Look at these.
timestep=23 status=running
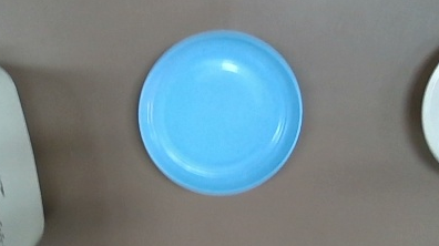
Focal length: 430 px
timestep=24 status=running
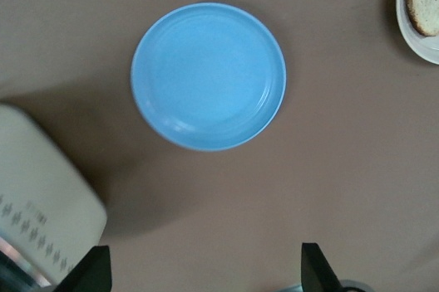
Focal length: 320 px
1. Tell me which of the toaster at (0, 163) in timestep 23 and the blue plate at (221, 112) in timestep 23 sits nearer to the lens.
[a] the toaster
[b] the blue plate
a
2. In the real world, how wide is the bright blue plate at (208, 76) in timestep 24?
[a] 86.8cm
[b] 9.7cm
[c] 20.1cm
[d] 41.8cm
c
